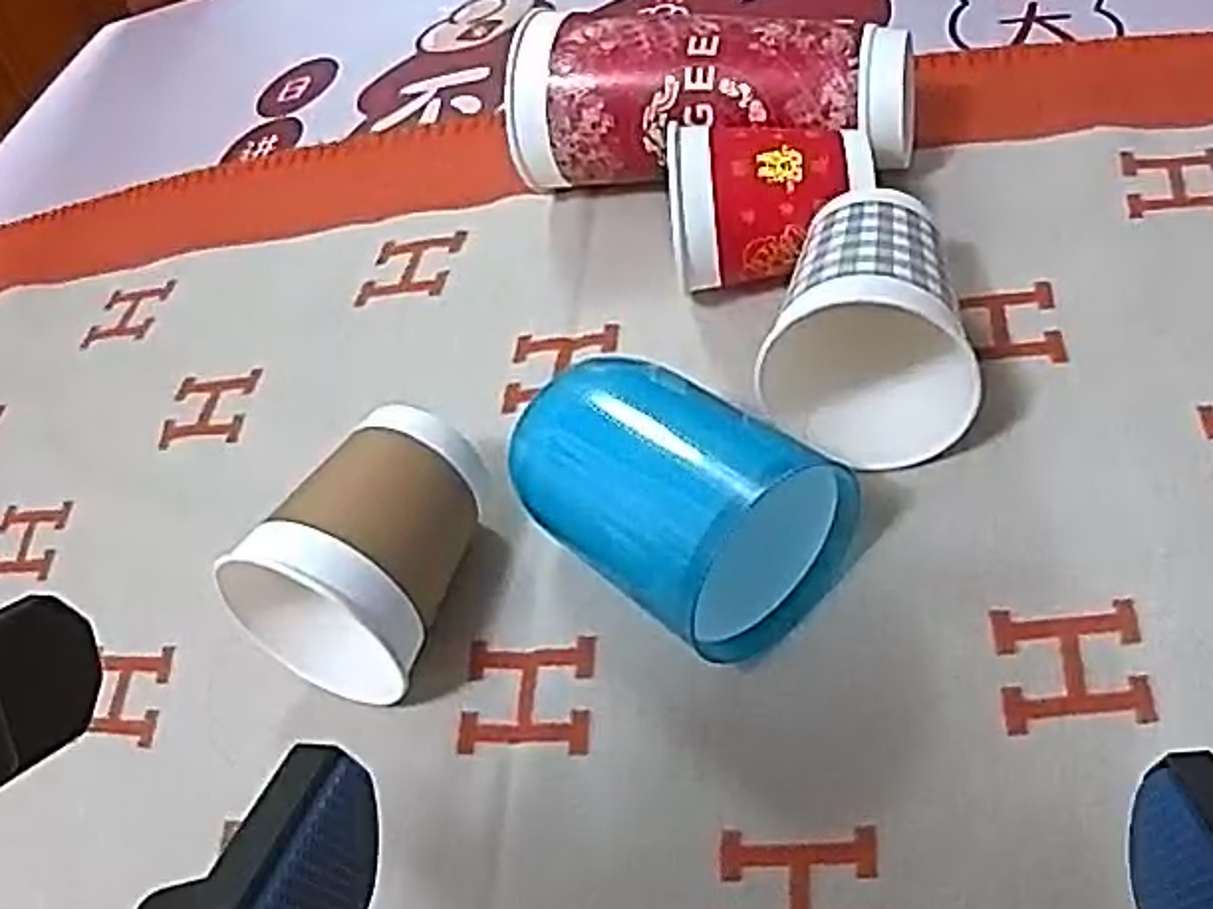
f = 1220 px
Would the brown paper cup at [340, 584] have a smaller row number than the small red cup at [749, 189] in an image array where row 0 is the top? no
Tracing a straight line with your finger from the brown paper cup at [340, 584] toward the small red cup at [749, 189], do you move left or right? right
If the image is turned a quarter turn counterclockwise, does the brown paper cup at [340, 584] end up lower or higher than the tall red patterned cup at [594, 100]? lower
